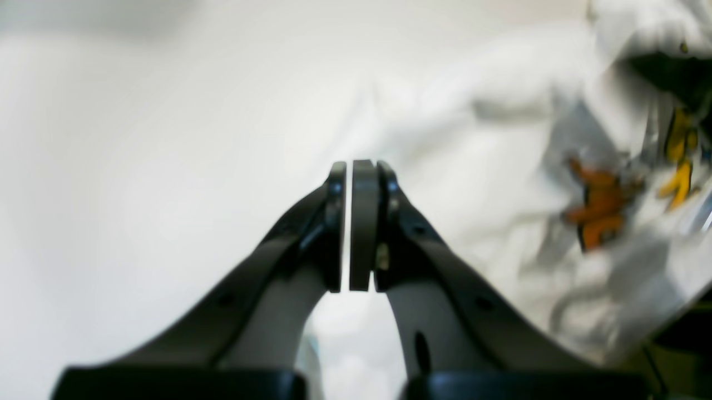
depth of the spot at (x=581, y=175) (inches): 9.9
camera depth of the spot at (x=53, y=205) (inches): 7.1
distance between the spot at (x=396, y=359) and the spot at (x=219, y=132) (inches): 7.8
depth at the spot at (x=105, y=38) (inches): 7.6
